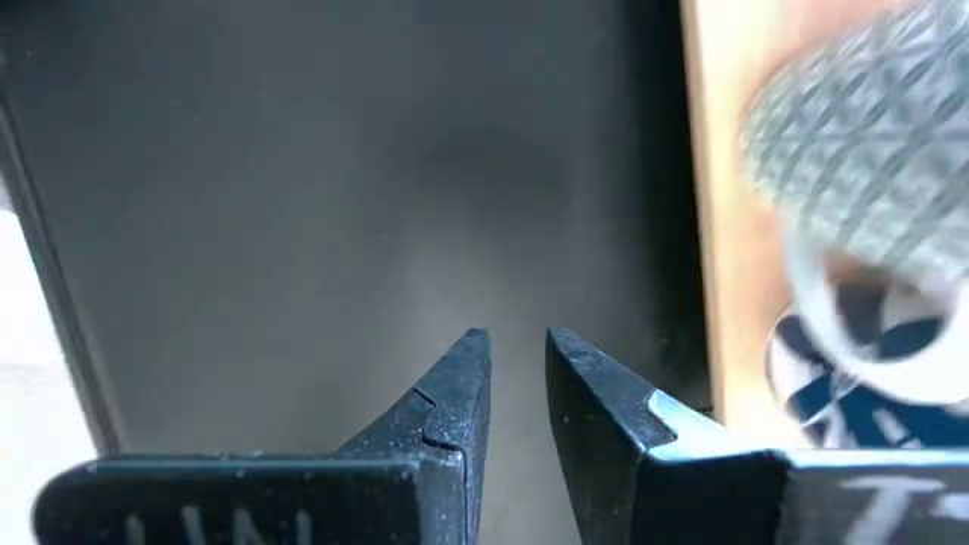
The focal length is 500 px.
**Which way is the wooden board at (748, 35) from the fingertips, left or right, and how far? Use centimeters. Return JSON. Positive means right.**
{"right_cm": 9}

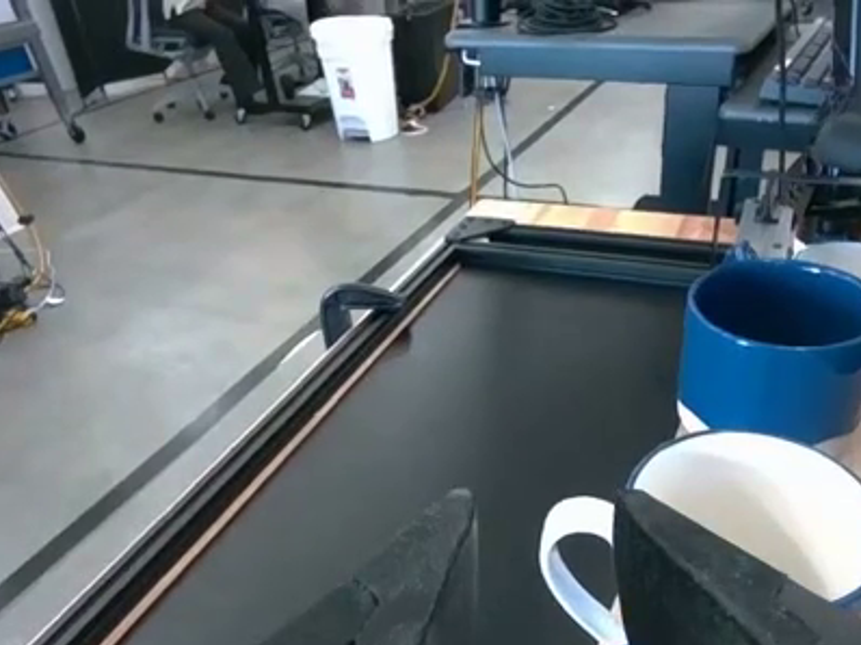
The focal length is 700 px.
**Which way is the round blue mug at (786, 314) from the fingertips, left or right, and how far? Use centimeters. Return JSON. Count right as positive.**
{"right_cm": 18}

